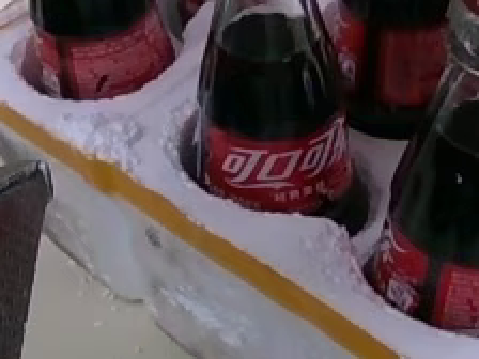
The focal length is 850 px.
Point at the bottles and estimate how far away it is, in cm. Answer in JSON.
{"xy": [274, 107], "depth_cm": 25.8}
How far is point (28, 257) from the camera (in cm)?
9.5
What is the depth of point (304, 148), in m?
0.266
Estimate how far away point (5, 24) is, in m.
0.348
